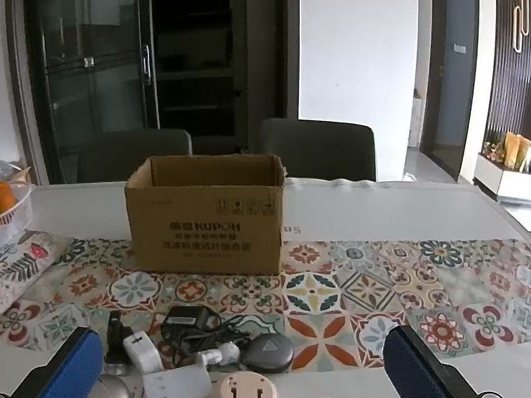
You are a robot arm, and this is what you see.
[request] Panning which way, right or left, would be sensible if you want the white adapter @ <179, 387> centred in the shot?
[reply] Left
[request] Which word should go in the gap of 'in real life, the white adapter @ <179, 387> is ___ than the cardboard box @ <201, 213>', smaller or bigger?
[reply] Smaller
[request] Suppose the white adapter @ <179, 387> exactly fills one box and the cardboard box @ <201, 213> exactly fills another. Which box holds the cardboard box @ <201, 213>, the smaller box or the bigger box?
[reply] The bigger box
